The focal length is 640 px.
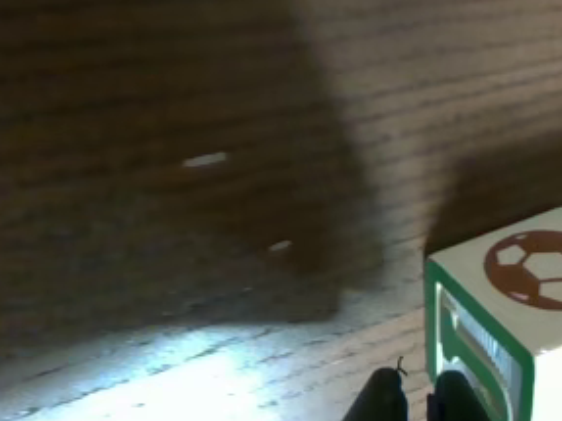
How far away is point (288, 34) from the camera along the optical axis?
8.2 cm

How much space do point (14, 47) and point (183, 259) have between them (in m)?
0.033

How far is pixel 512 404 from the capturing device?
0.293ft

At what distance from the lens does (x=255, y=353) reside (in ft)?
0.337

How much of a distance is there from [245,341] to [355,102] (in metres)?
0.040

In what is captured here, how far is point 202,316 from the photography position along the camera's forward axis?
9.6 centimetres

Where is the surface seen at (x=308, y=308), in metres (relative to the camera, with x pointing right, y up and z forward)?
(0.005, -0.015, 0.103)

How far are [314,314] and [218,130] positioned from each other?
3.5cm

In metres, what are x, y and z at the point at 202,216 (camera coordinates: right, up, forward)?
(-0.010, -0.001, 0.089)

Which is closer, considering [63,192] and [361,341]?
[63,192]

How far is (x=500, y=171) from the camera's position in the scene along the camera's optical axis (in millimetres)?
105

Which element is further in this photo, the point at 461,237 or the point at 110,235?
the point at 461,237

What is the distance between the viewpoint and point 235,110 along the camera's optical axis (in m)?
0.084

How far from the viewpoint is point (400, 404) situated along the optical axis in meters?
0.085

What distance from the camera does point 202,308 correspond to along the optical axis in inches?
3.78

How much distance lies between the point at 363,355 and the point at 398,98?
46mm

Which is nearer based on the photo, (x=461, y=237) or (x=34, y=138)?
(x=34, y=138)

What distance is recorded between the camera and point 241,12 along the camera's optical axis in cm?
7.9

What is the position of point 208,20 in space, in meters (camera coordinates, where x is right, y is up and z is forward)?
(-0.008, 0.023, 0.078)

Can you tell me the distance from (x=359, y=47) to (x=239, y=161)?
22 millimetres

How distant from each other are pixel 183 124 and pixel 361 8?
1.09 inches
